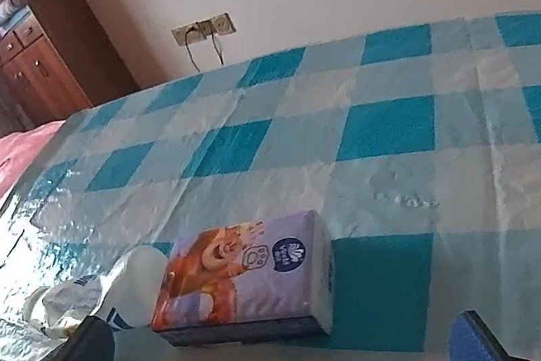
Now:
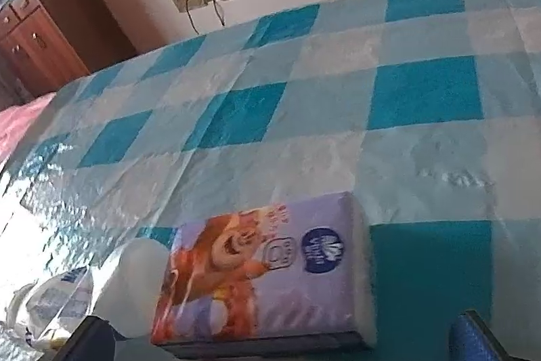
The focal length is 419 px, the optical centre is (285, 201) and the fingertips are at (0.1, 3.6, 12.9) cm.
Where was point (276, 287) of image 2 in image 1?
[251, 283]
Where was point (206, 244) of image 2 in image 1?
[198, 252]
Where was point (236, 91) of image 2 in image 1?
[228, 126]
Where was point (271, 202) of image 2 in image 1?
[252, 219]
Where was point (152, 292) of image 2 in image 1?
[154, 289]
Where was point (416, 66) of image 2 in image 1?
[383, 105]
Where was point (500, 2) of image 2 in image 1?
[465, 44]
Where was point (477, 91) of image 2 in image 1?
[433, 127]
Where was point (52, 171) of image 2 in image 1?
[61, 194]
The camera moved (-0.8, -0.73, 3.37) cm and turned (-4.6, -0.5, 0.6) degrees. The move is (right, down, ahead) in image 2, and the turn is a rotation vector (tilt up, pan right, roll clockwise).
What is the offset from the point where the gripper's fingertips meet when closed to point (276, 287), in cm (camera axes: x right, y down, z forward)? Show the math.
Match in image 1: (251, 283)
Lens distortion: small
With the camera's turn undone = (251, 283) rotated by (4.6, 0.5, -0.6) degrees = (256, 249)
Shift in y = 249 − 287 = -38 px
Pixels from centre = 249 − 201 = 48 px
Depth = (focal length × move down − pixels from centre × move ahead) / shift = (419 × (-0.73) − 48 × 3.37) / (-38) = (-305.87 − 161.76) / (-38) = -467.63 / (-38) = 12.3 cm
Right of the camera = (x − centre x) × depth / focal length = (276 − 285) × 12.3 / 419 = -0.3 cm
Down from the camera = (y − centre y) × depth / focal length = (287 − 201) × 12.3 / 419 = 2.5 cm
Offset = (right, down, depth) − fingertips = (-0.3, 2.5, 12.3) − (0.1, 3.6, 12.9) = (-0.4, -1.1, -0.6) cm
Between the fingers? maybe
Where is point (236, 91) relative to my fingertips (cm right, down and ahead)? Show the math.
Match in image 1: (228, 126)
Lens distortion: small
With the camera's turn undone = (228, 126) rotated by (4.6, 0.5, -0.6) degrees = (230, 91)
Shift in x = 230 − 236 = -6 px, too small to triangulate
Depth by eye ≈ 25.3 cm
Right of the camera ≈ -3.0 cm
Down from the camera ≈ -6.9 cm
Offset = (right, down, depth) − fingertips = (-3.0, -6.9, 25.3) − (0.1, 3.6, 12.9) = (-3.1, -10.5, 12.4) cm
Between the fingers? no
